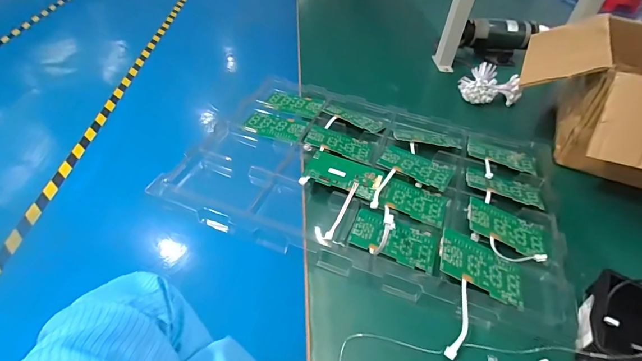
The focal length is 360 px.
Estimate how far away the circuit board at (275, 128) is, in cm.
75.6
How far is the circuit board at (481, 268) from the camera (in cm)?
52.1
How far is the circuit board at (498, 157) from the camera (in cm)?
73.9
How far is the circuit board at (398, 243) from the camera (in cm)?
55.9
